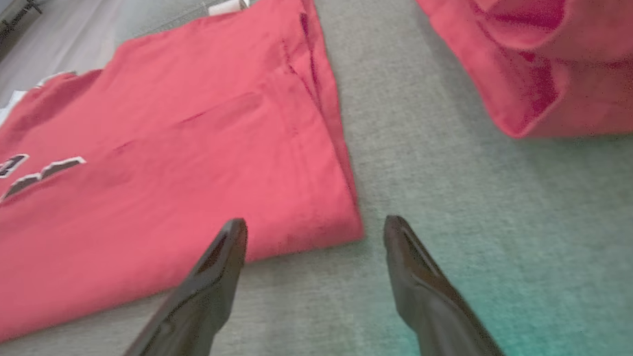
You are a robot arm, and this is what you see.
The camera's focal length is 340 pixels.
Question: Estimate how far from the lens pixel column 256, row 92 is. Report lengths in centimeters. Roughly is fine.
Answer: approx. 17 cm

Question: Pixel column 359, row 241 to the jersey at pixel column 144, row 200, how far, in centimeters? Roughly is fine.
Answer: approx. 10 cm

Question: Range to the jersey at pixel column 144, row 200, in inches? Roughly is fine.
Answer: approx. 6 in

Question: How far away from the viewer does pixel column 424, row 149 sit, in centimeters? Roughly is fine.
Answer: approx. 13 cm

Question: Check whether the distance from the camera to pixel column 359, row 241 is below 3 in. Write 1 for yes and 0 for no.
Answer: 0

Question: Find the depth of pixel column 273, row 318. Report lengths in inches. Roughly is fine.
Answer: approx. 4 in

